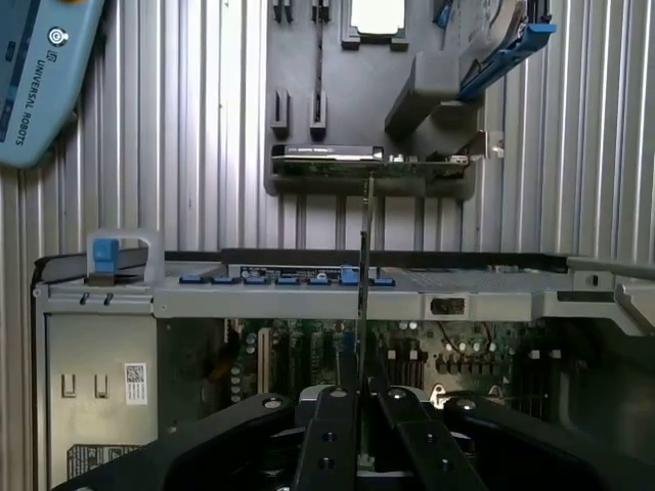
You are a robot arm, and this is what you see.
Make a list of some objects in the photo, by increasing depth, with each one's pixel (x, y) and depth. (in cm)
blue plastic bracket: [535, 37]; 23.9 cm
blue plastic bracket: [387, 282]; 25.8 cm
blue plastic bracket: [185, 278]; 25.9 cm
blue plastic bracket: [349, 275]; 27.1 cm
black plastic holder: [331, 83]; 38.9 cm
green computer motherboard: [505, 362]; 39.3 cm

